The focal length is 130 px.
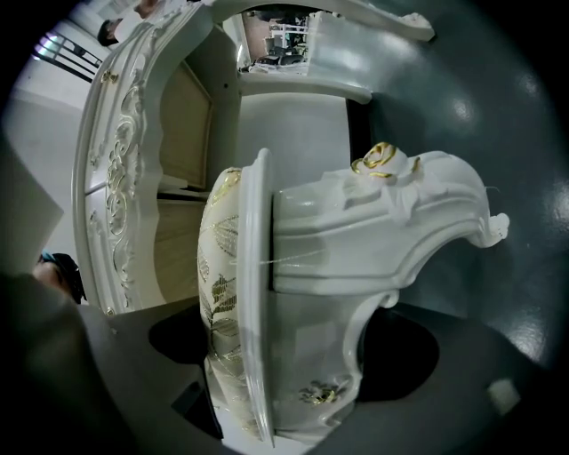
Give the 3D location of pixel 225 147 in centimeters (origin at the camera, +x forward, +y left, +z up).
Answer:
(40.1, 20.9, 29.2)

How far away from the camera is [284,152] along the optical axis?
0.47 metres

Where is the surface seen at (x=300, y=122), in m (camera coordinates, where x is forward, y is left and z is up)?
(0.446, -0.062, 0.437)

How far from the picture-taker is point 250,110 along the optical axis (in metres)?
0.42

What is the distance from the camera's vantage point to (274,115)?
43.4 centimetres

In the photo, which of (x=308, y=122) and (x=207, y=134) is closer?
(x=207, y=134)

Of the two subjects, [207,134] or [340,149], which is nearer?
[207,134]

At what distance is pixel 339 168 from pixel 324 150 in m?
0.09

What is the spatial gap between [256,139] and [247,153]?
0.211ft

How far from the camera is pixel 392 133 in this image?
1.121 feet

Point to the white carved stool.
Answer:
(338, 249)

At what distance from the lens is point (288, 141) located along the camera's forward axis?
0.46 meters

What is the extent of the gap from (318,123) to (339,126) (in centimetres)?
8.9

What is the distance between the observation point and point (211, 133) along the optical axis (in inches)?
14.60

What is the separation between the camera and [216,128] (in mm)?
369

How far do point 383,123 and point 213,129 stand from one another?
0.64 meters

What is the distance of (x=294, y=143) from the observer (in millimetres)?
462
